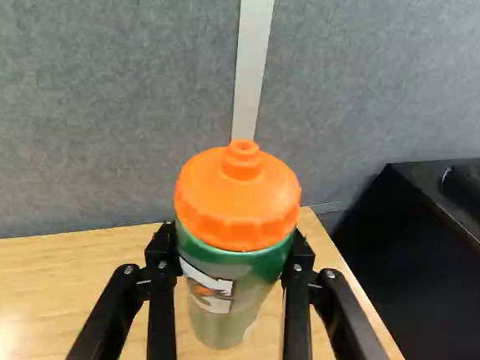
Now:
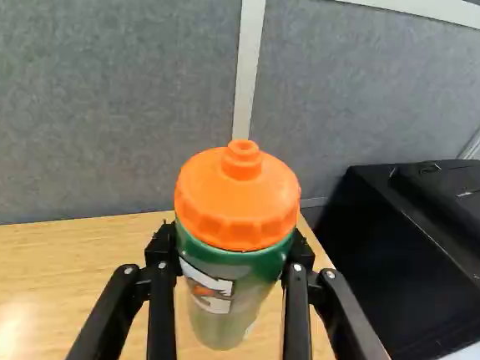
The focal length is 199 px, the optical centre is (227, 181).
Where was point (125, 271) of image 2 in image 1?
on the gripper
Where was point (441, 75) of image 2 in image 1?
out of view
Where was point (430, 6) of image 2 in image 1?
out of view
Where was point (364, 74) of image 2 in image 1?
[427, 33]
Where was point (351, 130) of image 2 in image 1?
[396, 116]
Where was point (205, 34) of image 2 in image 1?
out of view
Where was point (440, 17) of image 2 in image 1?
out of view
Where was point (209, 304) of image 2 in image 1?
moved
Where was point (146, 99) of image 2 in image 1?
[97, 65]
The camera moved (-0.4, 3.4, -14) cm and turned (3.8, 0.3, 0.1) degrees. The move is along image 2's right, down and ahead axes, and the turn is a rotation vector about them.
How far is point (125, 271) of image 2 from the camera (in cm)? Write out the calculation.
Same point in image 1: it moves with the camera, so can't triangulate
Depth ≈ 11.8 cm
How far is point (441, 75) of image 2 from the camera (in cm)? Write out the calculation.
Same point in image 1: out of view, so can't triangulate
Depth ≈ 48.6 cm
